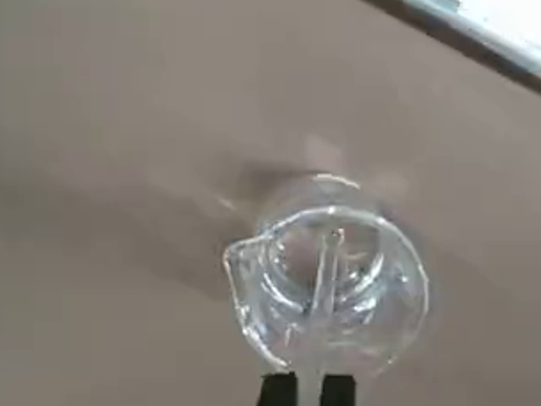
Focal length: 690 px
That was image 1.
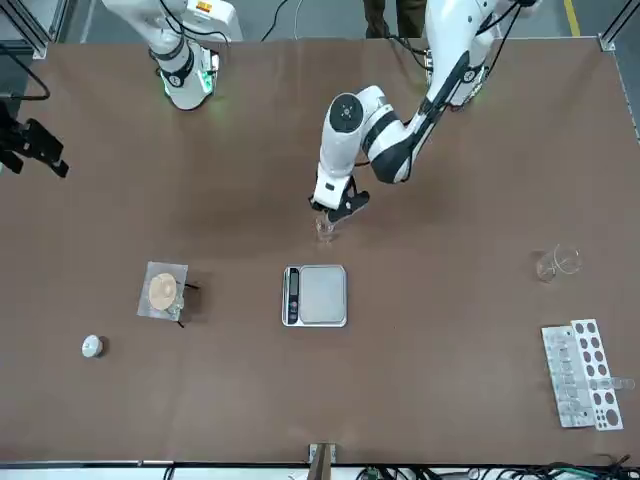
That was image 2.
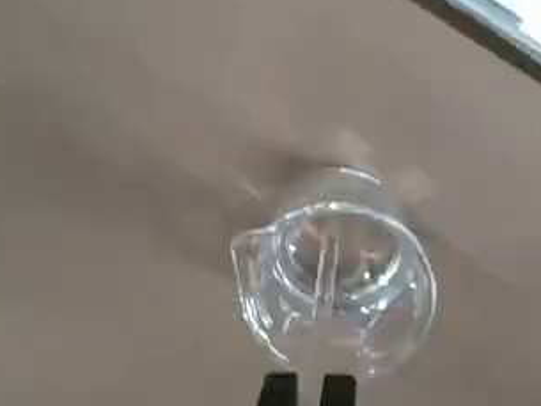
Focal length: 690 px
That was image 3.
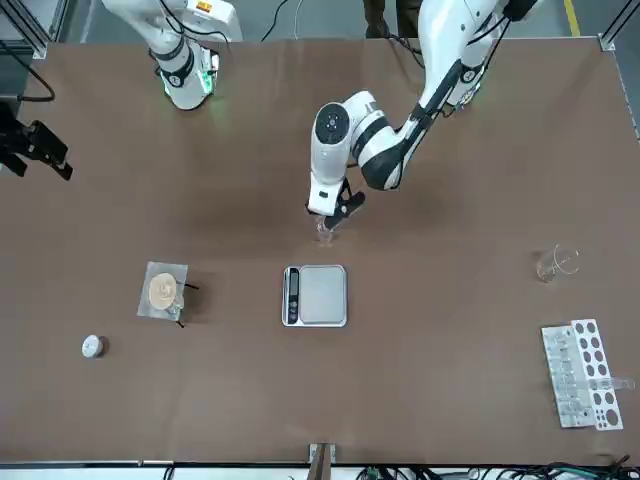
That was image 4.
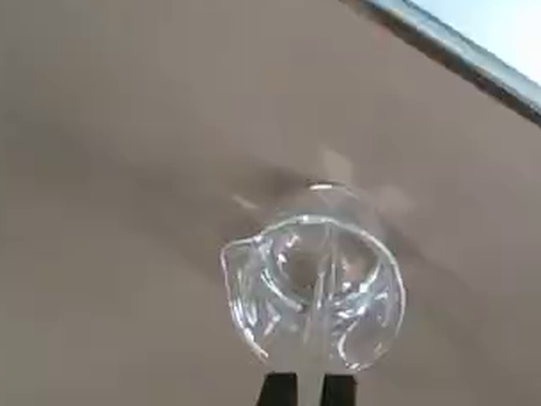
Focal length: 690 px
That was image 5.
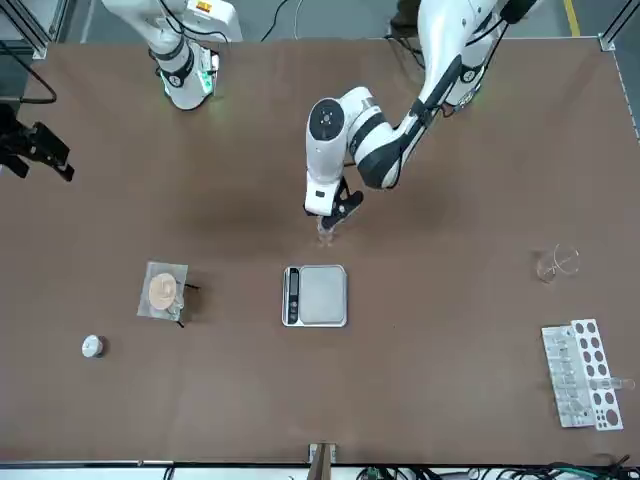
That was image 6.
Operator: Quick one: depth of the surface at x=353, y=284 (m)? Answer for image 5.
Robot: 0.273 m
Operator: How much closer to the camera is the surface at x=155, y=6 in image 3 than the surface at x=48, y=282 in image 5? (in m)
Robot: 0.056 m
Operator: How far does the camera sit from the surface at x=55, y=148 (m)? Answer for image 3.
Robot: 0.282 m
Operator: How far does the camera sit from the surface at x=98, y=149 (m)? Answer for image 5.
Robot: 0.305 m
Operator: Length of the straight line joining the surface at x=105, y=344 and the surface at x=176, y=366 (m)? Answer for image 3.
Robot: 0.031 m
